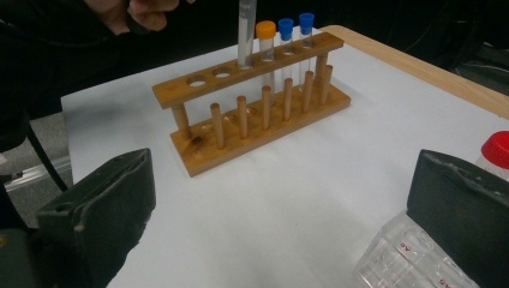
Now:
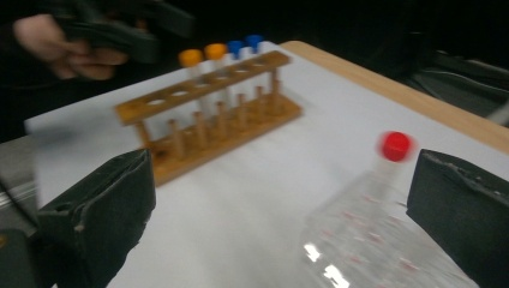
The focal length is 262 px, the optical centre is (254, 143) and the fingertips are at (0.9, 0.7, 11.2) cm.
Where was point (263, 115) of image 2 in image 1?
[308, 104]
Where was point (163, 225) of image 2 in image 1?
[198, 218]
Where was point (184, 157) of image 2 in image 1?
[223, 146]
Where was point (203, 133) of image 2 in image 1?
[245, 120]
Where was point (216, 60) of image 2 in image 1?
[265, 39]
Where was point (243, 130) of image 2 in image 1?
[286, 119]
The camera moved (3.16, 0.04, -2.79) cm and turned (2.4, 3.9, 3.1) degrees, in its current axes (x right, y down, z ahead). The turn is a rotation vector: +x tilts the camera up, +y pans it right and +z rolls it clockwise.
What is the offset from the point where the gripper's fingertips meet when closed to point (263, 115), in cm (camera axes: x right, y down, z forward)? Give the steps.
Same point in image 1: (308, 104)
Lens distortion: small
Without the rotation = (308, 104) rotated by (-2.4, -3.9, -3.1) degrees = (288, 113)
Shift in x = 288 - 263 = 25 px
Pixels from centre = 288 - 254 = 34 px
Depth = (focal length * move right - pixels from centre * move ahead) / shift = (262 * 3.16 - 34 * (-2.79)) / 25 = (827.92 - (-94.86)) / 25 = 922.78 / 25 = 36.9 cm
Right of the camera = (x - centre x) * depth / focal length = (263 - 254) * 36.9 / 262 = 1.3 cm
Down from the camera = (y - centre y) * depth / focal length = (115 - 143) * 36.9 / 262 = -3.9 cm
From the fingertips = (right, down, depth) - fingertips = (1.3, -3.9, 36.9) - (0.9, 0.7, 11.2) = (0.4, -4.6, 25.7) cm
Between the fingers? no
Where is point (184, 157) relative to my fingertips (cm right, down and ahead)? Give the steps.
Same point in image 1: (223, 146)
Lens distortion: small
Without the rotation = (223, 146) rotated by (-2.4, -3.9, -3.1) degrees = (205, 159)
Shift in x = 205 - 184 = 21 px
Pixels from centre = 205 - 254 = -49 px
Depth = (focal length * move right - pixels from centre * move ahead) / shift = (262 * 3.16 - (-49) * (-2.79)) / 21 = (827.92 - 136.71) / 21 = 691.21 / 21 = 32.9 cm
Right of the camera = (x - centre x) * depth / focal length = (184 - 254) * 32.9 / 262 = -8.8 cm
Down from the camera = (y - centre y) * depth / focal length = (157 - 143) * 32.9 / 262 = 1.8 cm
From the fingertips = (right, down, depth) - fingertips = (-8.8, 1.8, 32.9) - (0.9, 0.7, 11.2) = (-9.7, 1.1, 21.7) cm
Between the fingers? no
